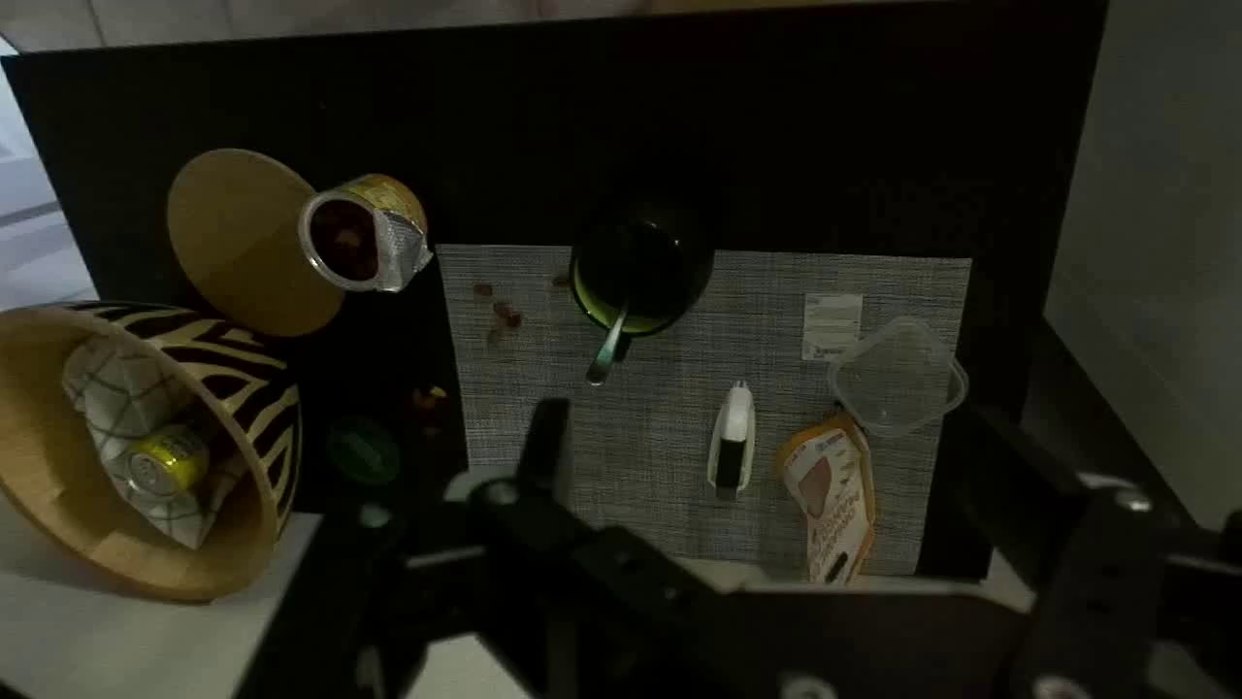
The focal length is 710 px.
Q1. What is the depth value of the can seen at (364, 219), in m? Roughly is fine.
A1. 0.61 m.

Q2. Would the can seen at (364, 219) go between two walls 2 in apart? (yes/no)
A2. No.

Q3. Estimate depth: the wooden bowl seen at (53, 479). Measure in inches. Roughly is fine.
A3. 28 in.

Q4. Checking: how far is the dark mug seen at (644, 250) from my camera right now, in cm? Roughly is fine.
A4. 50 cm.

